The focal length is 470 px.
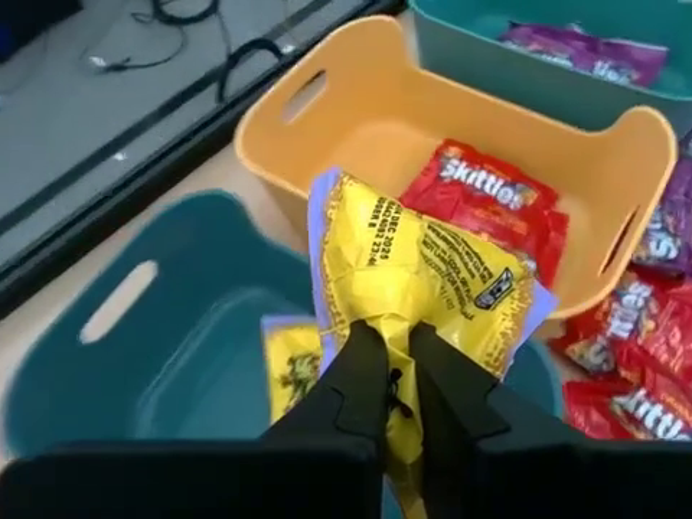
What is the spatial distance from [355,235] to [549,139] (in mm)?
215

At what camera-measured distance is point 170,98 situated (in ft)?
5.494

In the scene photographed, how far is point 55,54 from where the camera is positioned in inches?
74.43

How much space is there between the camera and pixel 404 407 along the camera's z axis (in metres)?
0.086

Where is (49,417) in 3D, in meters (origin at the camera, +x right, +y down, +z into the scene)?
(-0.127, 0.068, 0.201)

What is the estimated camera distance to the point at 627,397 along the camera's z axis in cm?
22.1

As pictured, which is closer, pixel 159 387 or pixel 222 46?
pixel 159 387

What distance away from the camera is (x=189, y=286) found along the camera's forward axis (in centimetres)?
25.8

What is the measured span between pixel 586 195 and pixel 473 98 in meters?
0.092

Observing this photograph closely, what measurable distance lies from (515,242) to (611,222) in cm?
5.3

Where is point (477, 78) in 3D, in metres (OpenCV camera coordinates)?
(0.085, -0.116, 0.298)

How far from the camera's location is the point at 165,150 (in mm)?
339

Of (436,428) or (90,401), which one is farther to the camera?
(90,401)

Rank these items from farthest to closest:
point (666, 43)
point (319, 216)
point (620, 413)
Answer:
point (666, 43), point (620, 413), point (319, 216)

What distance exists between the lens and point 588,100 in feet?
0.849

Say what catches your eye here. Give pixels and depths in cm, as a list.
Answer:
- yellow packet (420, 274): 10.5 cm

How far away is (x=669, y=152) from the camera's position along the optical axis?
0.217m

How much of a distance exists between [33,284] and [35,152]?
1.624 m
